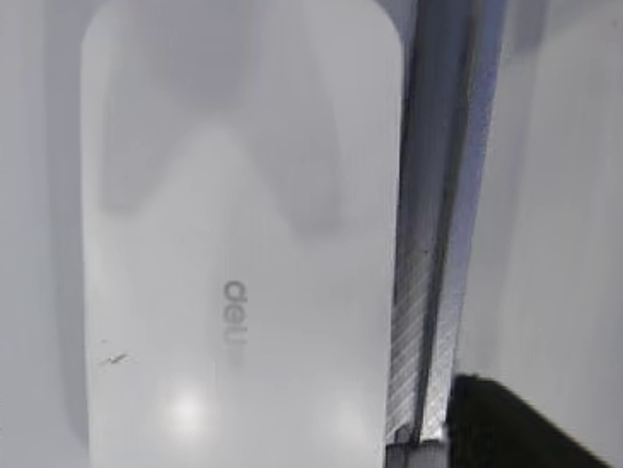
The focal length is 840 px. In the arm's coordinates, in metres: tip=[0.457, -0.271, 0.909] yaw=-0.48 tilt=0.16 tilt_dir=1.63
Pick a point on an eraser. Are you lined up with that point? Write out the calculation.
Eraser: at (238, 287)
Where the gripper would land: (232, 298)
Offset right in the image ~ 0.001 m
Offset up in the image ~ 0.002 m
Image right, in the arm's axes = (cos(yaw), sin(yaw)) = (cos(-0.48), sin(-0.48)) = (0.887, -0.462)
Image up, in the arm's axes = (-sin(yaw), cos(yaw)) = (0.462, 0.887)
Move = offset right * image right + offset up * image up = 0.001 * (0.887, -0.462) + 0.002 * (0.462, 0.887) = (0.002, 0.001) m
New position = tip + move = (0.457, -0.271) + (0.002, 0.001) = (0.459, -0.270) m
Length of the move = sqrt(0.002**2 + 0.001**2) = 0.002 m
Lined up (within 0.02 m)? 0.002 < 0.02, so yes
